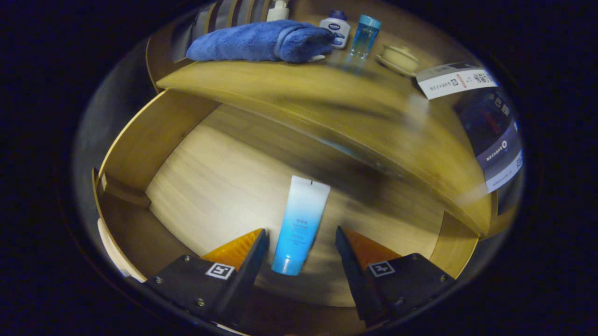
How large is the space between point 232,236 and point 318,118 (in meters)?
0.157

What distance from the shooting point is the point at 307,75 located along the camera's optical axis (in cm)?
10.0

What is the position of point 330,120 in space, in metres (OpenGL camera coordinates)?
(0.016, 0.034, -0.079)

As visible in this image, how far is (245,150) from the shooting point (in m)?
0.193

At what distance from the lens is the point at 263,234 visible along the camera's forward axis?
0.133m

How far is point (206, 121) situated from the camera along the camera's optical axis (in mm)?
206

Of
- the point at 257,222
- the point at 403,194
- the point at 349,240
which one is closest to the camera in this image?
the point at 349,240

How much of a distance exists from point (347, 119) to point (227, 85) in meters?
0.092

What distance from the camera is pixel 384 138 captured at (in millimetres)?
80

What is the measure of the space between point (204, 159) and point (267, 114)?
0.151 metres

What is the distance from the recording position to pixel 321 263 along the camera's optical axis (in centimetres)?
14.2

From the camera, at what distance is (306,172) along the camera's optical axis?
184mm

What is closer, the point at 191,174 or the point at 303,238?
the point at 303,238

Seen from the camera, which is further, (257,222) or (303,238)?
(257,222)

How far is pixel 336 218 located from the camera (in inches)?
6.48

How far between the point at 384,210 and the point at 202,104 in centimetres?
32.2

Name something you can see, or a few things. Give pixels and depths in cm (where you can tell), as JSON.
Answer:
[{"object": "clear blue bottle", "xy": [365, 34]}, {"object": "white pump bottle", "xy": [279, 10]}, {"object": "wooden drawer", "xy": [154, 136]}, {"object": "white-to-blue tube", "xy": [299, 223], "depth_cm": 13.3}, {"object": "countertop", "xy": [289, 89], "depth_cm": 8.7}, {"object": "small cream dish", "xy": [398, 58]}]

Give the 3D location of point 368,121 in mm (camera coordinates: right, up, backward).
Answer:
(41, 38, -84)
